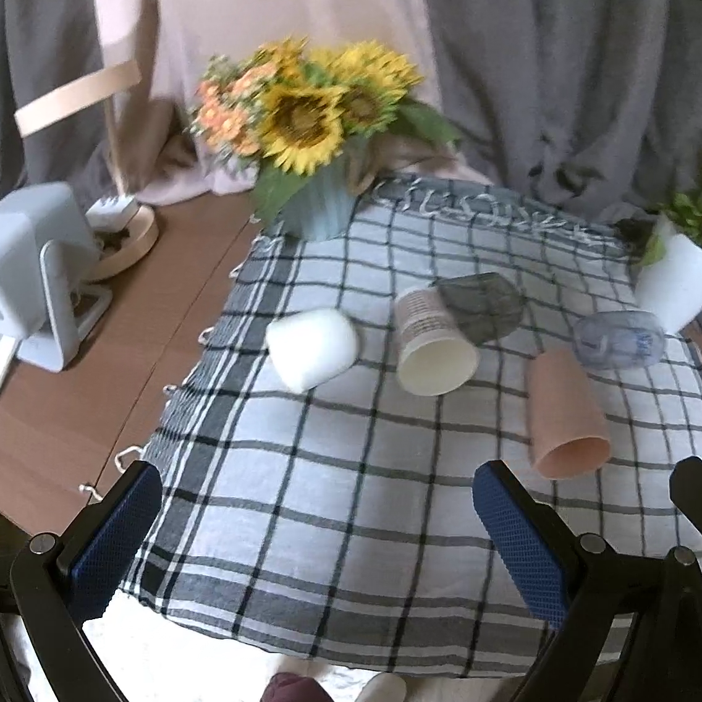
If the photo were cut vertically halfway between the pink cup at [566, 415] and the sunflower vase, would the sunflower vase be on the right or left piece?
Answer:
Left.
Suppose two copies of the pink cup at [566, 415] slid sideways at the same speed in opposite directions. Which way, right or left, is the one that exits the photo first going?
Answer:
Right.
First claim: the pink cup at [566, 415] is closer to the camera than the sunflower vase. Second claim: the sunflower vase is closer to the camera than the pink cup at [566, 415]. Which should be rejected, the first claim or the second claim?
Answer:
The second claim.
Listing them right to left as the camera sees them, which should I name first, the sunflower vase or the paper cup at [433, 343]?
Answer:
The paper cup.
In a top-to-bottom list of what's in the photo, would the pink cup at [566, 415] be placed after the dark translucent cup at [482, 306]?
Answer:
Yes.
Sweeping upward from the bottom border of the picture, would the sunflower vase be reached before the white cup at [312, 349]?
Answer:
No.
